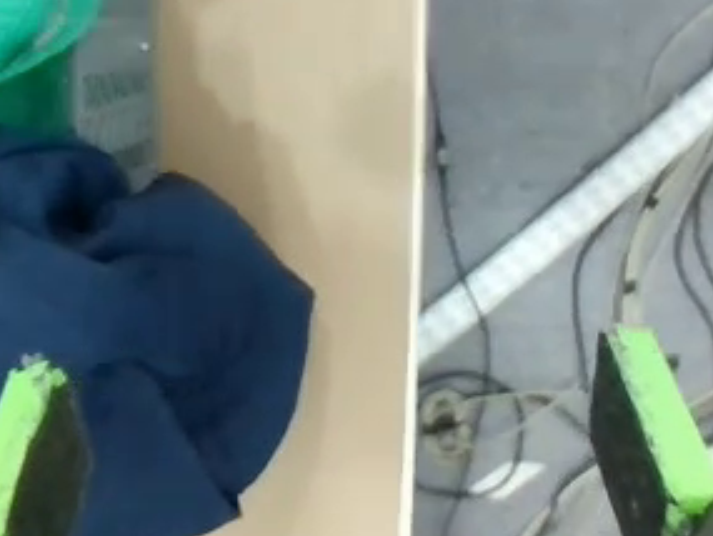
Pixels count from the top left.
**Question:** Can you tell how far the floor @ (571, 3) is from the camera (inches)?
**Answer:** 49.9

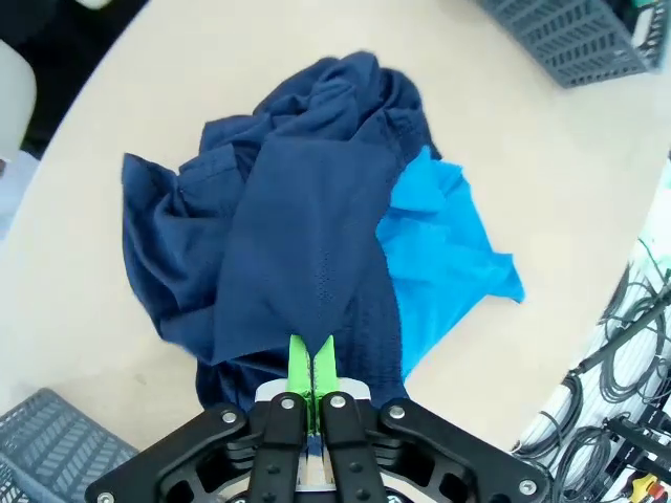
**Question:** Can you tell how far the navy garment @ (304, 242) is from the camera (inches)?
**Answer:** 6.2

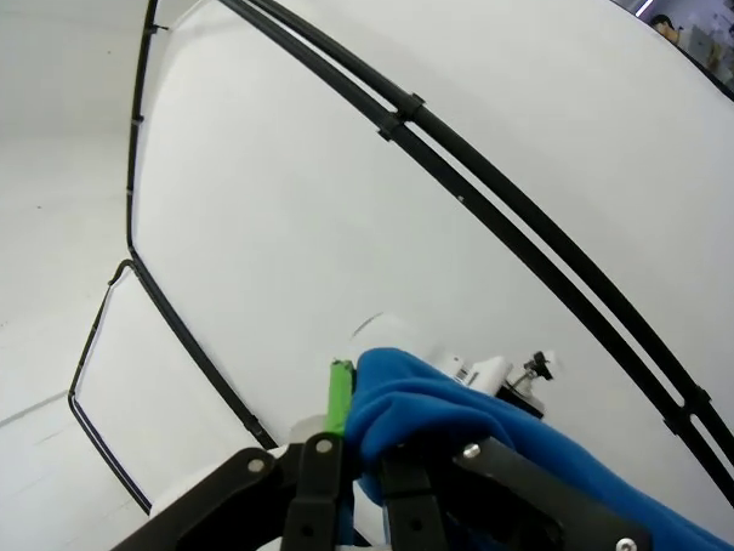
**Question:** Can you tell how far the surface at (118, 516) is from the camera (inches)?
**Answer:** 78.8

